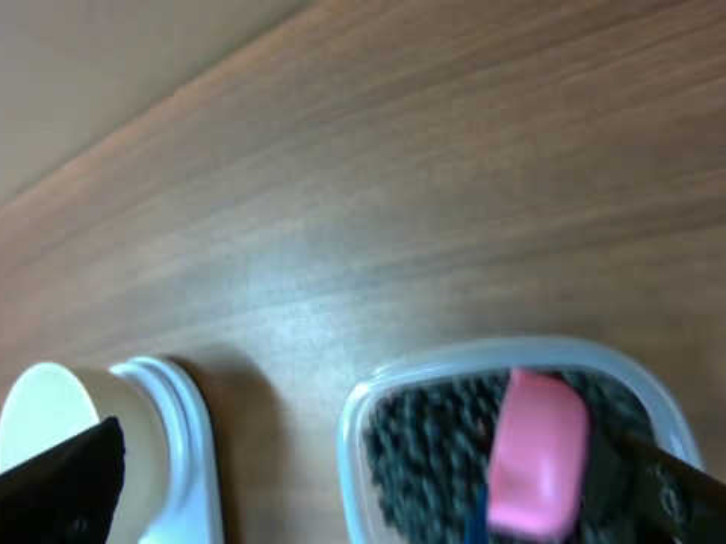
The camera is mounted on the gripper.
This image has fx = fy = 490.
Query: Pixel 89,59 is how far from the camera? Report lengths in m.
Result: 0.43 m
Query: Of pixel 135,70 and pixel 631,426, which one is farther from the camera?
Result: Pixel 135,70
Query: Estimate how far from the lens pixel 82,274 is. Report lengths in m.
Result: 0.54 m
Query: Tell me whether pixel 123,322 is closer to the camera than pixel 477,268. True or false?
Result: False
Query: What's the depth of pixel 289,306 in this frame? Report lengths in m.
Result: 0.38 m
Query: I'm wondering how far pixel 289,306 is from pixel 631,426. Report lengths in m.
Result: 0.24 m
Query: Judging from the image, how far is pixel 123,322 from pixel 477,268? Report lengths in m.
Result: 0.37 m
